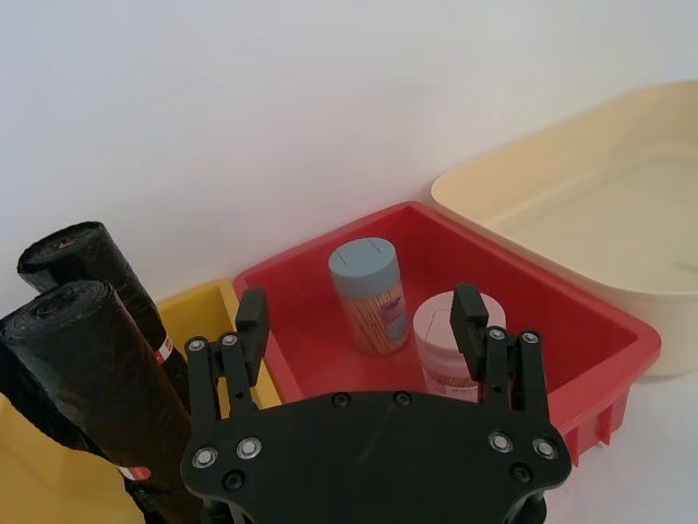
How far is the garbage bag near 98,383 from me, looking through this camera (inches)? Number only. 7.2
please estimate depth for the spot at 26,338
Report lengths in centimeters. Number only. 17.0
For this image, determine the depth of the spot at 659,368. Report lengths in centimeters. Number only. 28.1
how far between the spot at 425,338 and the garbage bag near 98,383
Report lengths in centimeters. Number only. 15.9
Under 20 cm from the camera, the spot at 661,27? No.
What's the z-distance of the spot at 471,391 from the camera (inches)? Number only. 9.3
